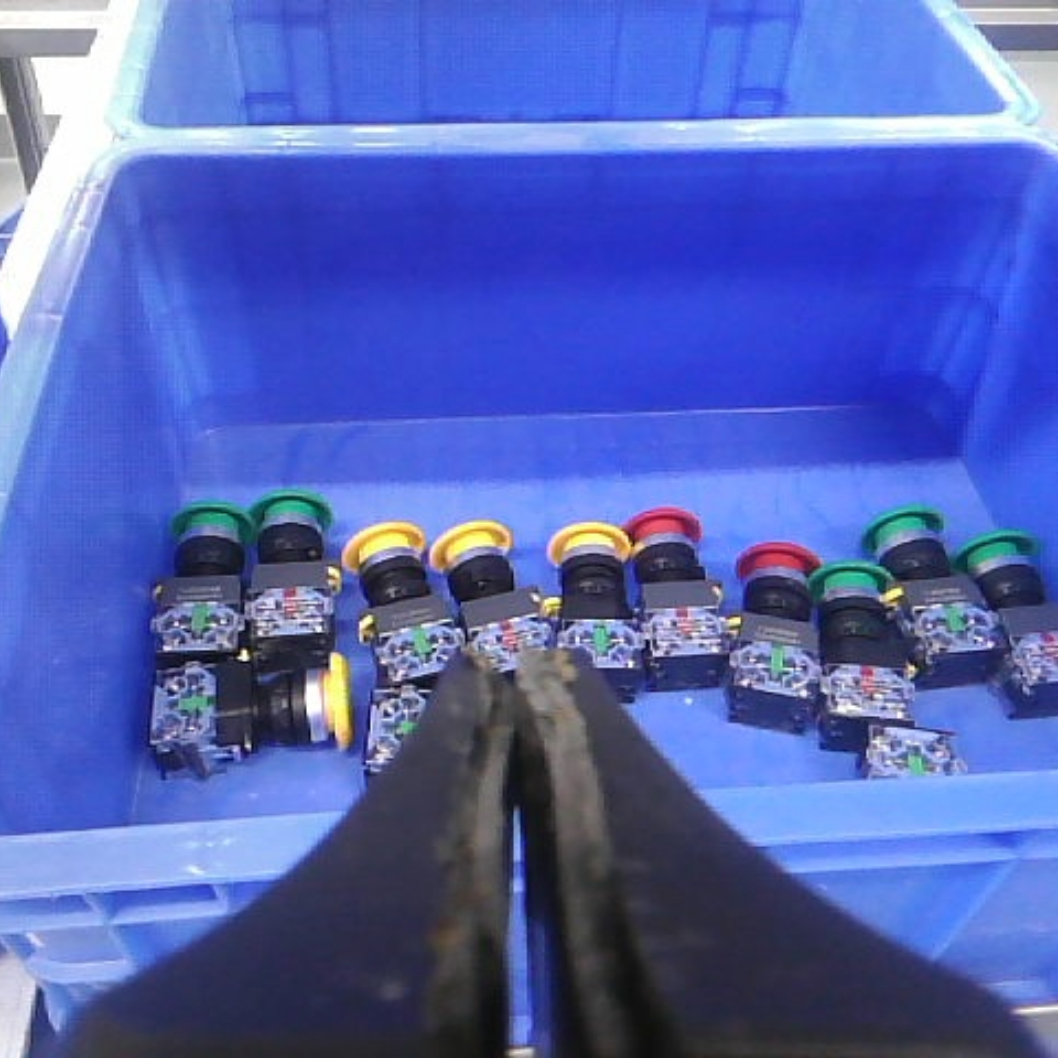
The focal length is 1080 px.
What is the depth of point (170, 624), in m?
0.439
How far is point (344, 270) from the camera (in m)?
0.494
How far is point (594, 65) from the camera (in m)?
0.751
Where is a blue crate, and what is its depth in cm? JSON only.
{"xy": [212, 65], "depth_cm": 63.8}
